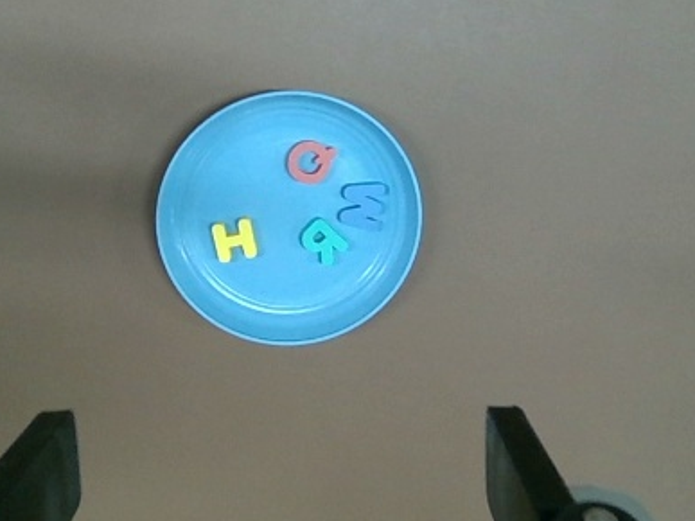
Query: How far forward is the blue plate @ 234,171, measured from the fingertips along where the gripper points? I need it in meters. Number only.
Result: 0.364
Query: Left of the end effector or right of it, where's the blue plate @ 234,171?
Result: left
